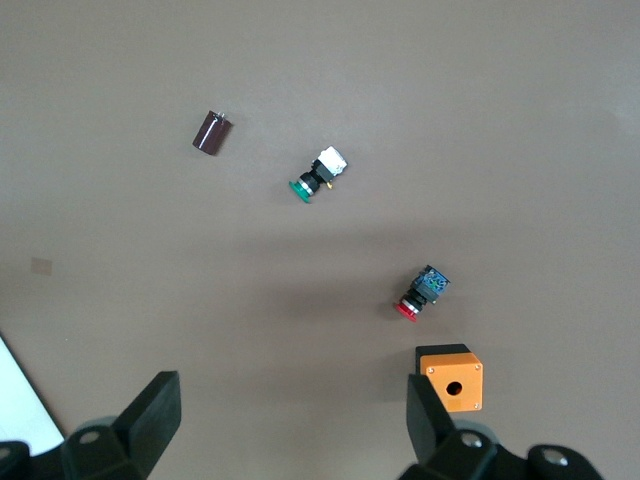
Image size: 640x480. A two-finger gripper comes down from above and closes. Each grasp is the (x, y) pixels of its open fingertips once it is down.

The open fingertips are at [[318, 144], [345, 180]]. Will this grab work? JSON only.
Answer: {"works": true}

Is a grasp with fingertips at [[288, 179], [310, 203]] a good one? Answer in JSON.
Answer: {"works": true}

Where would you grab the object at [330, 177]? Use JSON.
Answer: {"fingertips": [[305, 159], [334, 193]]}

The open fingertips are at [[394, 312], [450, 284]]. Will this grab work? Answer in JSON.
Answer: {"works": true}

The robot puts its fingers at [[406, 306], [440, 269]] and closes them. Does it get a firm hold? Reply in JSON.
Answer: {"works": false, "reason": "finger_hits_object"}

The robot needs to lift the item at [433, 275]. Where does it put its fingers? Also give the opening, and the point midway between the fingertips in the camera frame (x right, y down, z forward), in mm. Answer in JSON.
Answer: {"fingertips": [[402, 276], [444, 299]], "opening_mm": 72, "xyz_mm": [146, 67, 558]}

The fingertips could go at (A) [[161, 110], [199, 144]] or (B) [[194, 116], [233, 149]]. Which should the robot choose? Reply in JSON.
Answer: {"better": "B", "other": "finger_hits_object"}

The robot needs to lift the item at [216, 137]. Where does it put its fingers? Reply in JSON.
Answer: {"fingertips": [[197, 124], [229, 143]]}

